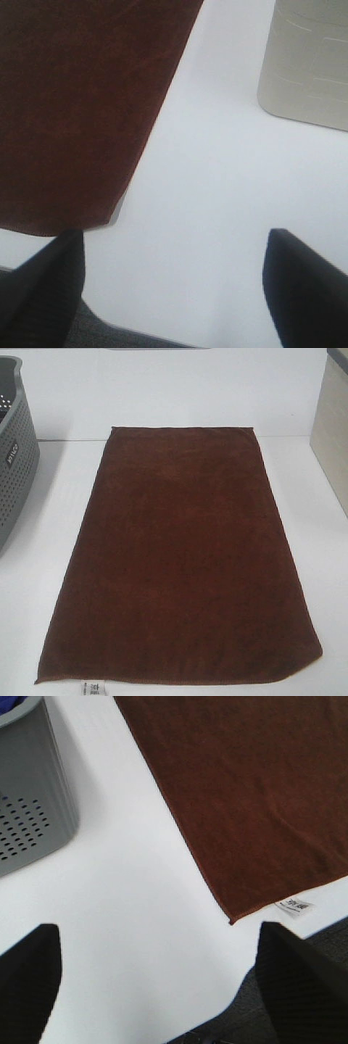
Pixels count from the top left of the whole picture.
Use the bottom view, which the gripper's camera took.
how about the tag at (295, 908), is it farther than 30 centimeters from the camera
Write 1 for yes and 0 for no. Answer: 1
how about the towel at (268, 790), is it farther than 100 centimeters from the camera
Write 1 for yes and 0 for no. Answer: 0
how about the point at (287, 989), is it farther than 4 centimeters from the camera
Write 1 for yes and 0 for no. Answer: 1
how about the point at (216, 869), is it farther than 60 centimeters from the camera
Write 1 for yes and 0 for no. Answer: 0
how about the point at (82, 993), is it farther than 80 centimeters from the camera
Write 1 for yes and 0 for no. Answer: 0
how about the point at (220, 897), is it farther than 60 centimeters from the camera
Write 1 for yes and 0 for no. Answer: 0
